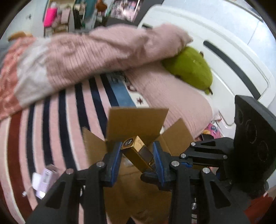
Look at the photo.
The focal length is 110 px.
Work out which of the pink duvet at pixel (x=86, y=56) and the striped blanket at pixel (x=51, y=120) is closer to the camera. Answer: Closer: the striped blanket
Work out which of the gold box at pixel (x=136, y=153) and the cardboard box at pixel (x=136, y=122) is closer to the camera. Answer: Closer: the gold box
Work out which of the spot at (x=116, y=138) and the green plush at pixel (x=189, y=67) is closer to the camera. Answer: Closer: the spot at (x=116, y=138)
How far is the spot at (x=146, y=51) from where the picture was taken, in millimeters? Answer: I'd estimate 410 millimeters.
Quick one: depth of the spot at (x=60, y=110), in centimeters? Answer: 29.9 centimeters from the camera.
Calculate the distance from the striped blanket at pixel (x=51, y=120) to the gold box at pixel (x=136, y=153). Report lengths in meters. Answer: It comes to 0.323 meters.
